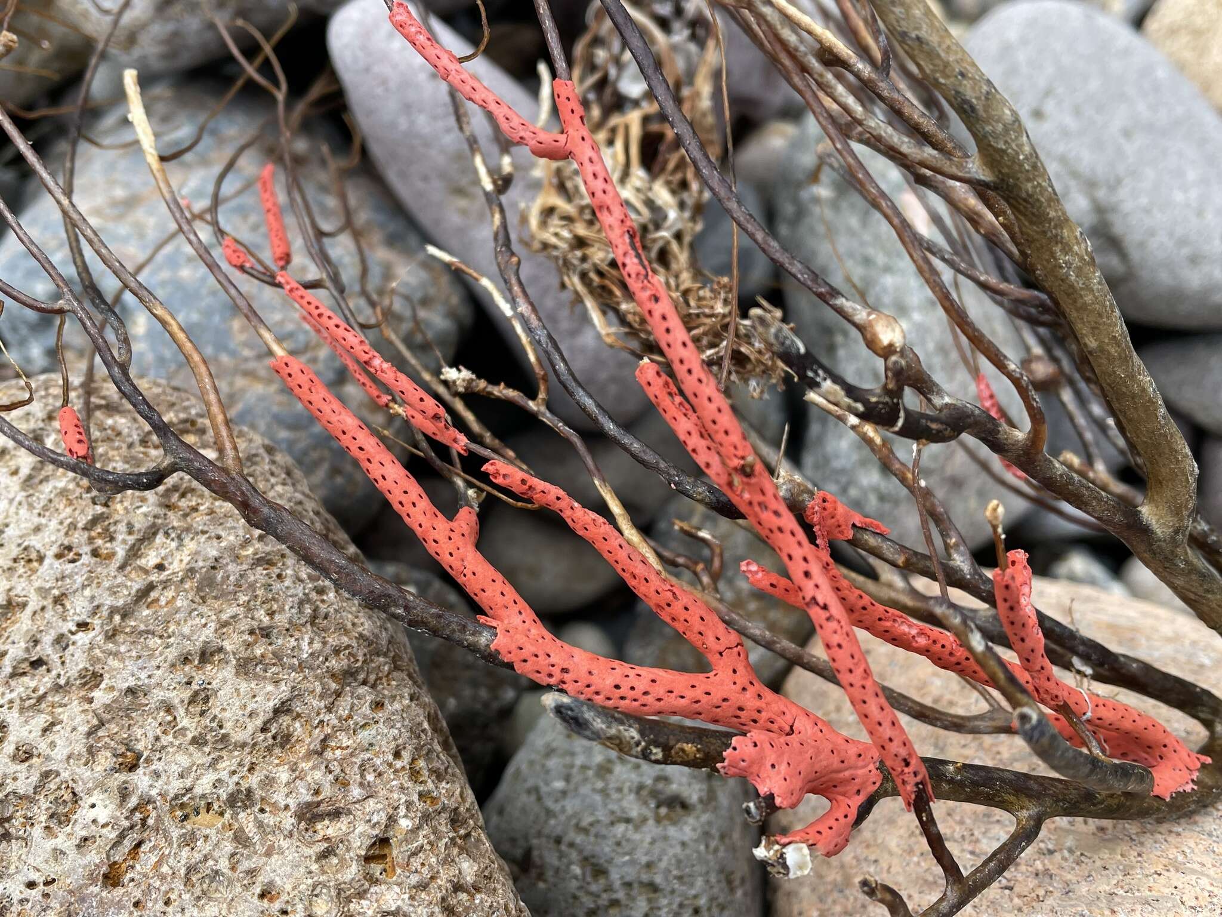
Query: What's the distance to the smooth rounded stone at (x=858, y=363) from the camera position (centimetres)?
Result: Roughly 17.3 centimetres
